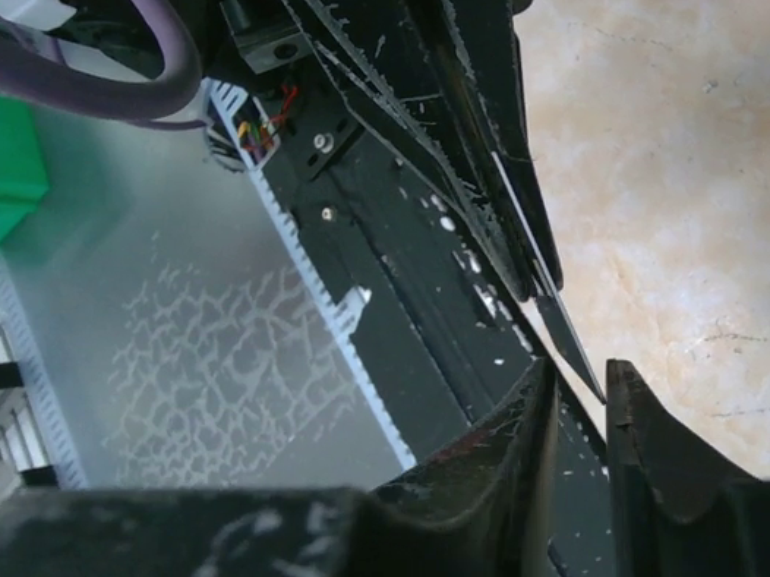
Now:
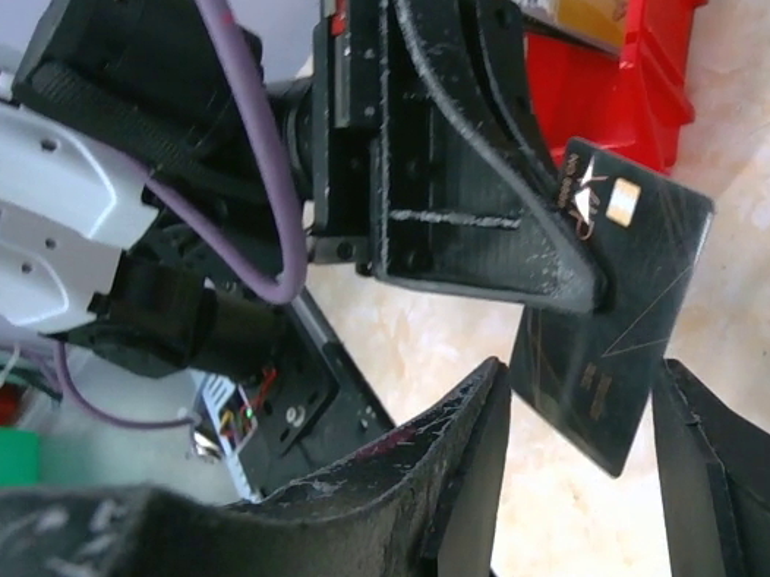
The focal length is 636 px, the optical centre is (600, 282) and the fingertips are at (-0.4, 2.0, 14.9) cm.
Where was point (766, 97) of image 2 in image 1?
out of view
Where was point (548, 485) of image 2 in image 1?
[593, 258]
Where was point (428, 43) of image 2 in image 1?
out of view
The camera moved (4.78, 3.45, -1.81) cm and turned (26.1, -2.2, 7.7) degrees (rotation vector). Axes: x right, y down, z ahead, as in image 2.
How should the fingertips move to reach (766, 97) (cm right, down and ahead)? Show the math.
Same point in image 1: out of view, so can't triangulate
Depth ≈ 36.3 cm
Right of the camera = (x - centre x) × depth / focal length = (766 - 600) × 36.3 / 636 = 9.5 cm
Down from the camera = (y - centre y) × depth / focal length = (97 - 282) × 36.3 / 636 = -10.6 cm
From the fingertips = (right, down, depth) - fingertips = (9.5, -10.6, 36.3) - (-0.4, 2.0, 14.9) = (9.9, -12.6, 21.4) cm
Is that point where the fingertips would close? no
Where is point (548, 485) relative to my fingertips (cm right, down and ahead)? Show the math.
Same point in image 1: (593, 258)
Lens distortion: small
Corrected for the turn = (593, 258) rotated by (-26.1, 2.2, -7.7) degrees = (636, 563)
Disparity in x = 636 - 548 = 88 px
Pixels from centre = 636 - 600 = 36 px
Depth = (focal length × move right - pixels from centre × move ahead) / disparity = (636 × 4.78 - 36 × (-1.81)) / 88 = (3040.08 - (-65.16)) / 88 = 3105.24 / 88 = 35.3 cm
Right of the camera = (x - centre x) × depth / focal length = (548 - 600) × 35.3 / 636 = -2.9 cm
Down from the camera = (y - centre y) × depth / focal length = (485 - 282) × 35.3 / 636 = 11.3 cm
From the fingertips = (right, down, depth) - fingertips = (-2.9, 11.3, 35.3) - (-0.4, 2.0, 14.9) = (-2.5, 9.3, 20.4) cm
Is that point where the fingertips would close? no
